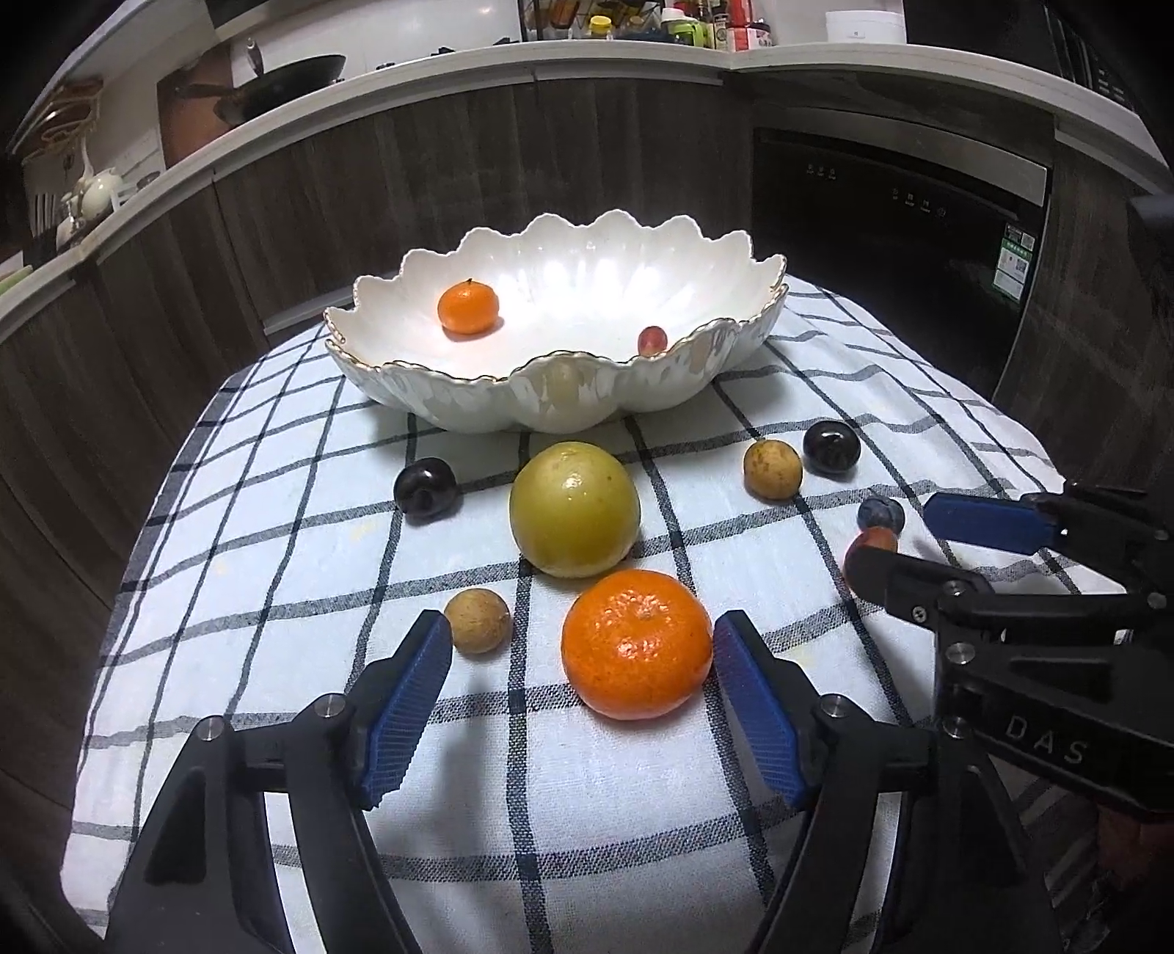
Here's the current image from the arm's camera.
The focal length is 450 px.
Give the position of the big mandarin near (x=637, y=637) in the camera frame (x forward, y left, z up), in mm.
(112, -15, -36)

